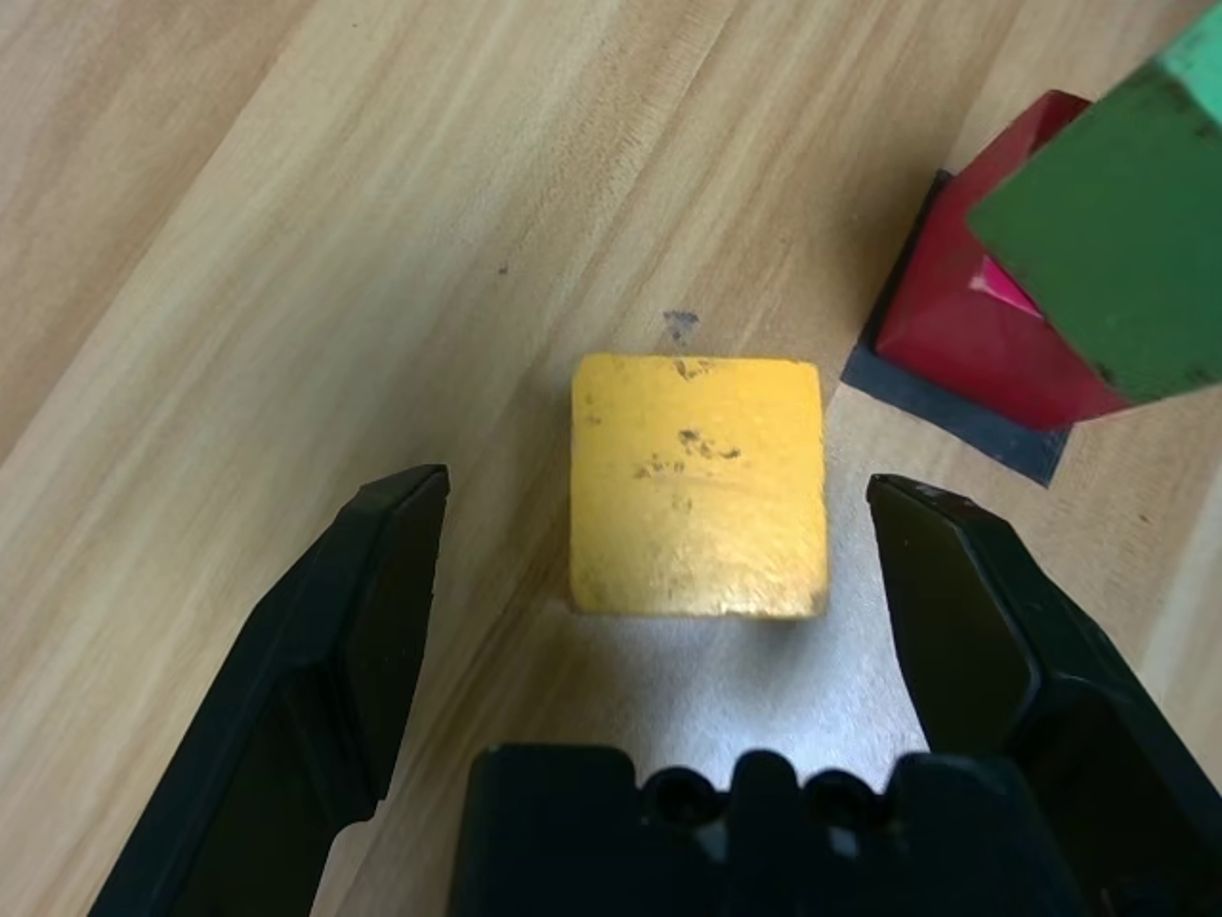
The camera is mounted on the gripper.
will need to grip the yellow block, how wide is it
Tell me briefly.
3.8 cm, roughly.
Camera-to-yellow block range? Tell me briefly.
Around 11.2 cm.
